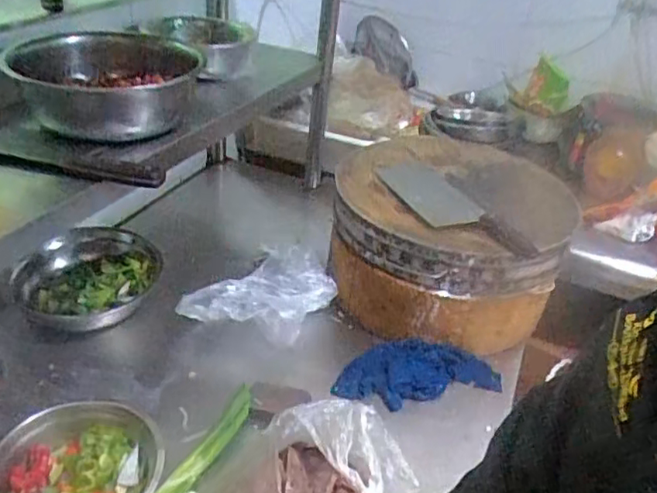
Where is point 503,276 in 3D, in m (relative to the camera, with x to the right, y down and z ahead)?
(0.273, 0.047, 0.926)

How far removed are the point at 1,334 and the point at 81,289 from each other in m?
0.148

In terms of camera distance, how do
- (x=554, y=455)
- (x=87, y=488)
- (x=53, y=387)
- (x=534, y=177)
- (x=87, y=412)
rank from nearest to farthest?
(x=554, y=455) → (x=87, y=488) → (x=87, y=412) → (x=53, y=387) → (x=534, y=177)

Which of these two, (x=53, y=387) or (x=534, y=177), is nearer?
(x=53, y=387)

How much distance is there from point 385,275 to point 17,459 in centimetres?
54.7

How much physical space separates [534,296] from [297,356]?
0.399 metres

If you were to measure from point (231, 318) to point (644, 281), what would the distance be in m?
0.995

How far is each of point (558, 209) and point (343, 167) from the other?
384 mm

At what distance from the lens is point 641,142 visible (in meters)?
1.800

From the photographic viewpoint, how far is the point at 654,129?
1.826 m

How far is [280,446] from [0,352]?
17.81 inches

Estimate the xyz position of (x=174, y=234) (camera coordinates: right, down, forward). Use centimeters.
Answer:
(-33.9, -2.6, 130.7)

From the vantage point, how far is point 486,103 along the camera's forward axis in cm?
248.4

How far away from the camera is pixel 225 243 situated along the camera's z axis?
1352 millimetres

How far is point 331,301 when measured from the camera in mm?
1016

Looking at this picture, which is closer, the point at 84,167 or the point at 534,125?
the point at 84,167

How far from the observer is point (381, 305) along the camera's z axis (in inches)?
37.77

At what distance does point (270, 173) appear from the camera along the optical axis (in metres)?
1.832

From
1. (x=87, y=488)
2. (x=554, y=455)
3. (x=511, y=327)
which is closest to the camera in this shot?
(x=554, y=455)

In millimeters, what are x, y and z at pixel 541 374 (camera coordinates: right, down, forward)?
(517, 312, 1440)

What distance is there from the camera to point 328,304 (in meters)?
1.013

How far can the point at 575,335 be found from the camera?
4.603ft

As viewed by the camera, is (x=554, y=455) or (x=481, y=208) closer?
(x=554, y=455)
